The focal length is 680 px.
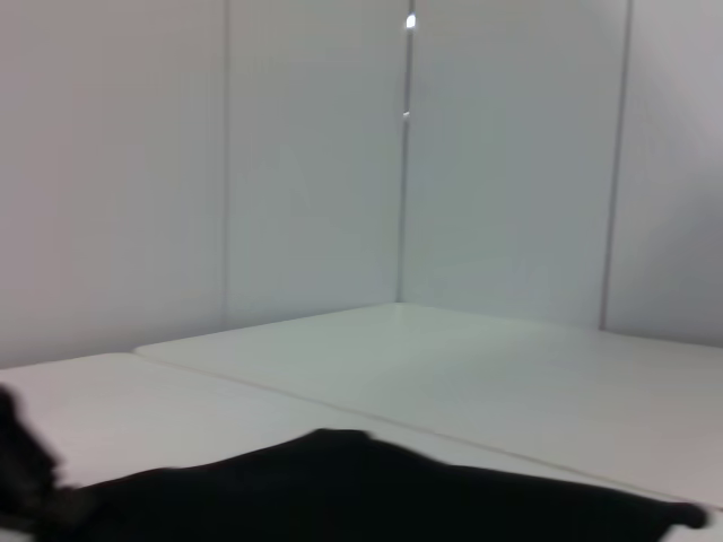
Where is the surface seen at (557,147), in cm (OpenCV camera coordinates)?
(30.6, -20.3, 111.4)

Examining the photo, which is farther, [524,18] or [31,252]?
[524,18]

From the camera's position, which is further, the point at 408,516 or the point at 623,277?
the point at 623,277

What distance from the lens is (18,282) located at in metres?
0.837

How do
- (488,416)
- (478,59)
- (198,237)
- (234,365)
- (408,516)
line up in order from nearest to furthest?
(408,516)
(488,416)
(234,365)
(198,237)
(478,59)

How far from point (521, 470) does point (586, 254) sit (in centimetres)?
65.7

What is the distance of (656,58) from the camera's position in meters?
1.007

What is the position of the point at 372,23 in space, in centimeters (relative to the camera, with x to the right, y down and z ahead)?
(0.6, -43.9, 121.0)

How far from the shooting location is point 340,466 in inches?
19.93

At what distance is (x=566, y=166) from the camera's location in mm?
1107

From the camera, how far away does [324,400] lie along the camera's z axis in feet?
2.213

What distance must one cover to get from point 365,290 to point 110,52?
0.587 metres

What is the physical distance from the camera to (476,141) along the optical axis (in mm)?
1215

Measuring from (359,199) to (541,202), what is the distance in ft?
1.037

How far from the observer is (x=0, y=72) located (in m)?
0.803

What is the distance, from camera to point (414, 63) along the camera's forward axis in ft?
4.249

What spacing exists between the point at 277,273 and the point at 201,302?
5.62 inches

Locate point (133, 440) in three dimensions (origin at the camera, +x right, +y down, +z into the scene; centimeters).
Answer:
(-19.0, 13.6, 55.8)

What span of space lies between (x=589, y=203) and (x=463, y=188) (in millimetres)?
238

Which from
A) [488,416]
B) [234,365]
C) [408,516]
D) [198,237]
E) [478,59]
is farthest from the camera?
[478,59]

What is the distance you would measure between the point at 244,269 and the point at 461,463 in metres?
0.627

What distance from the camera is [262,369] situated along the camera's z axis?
0.797 metres

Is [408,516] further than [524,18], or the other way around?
[524,18]
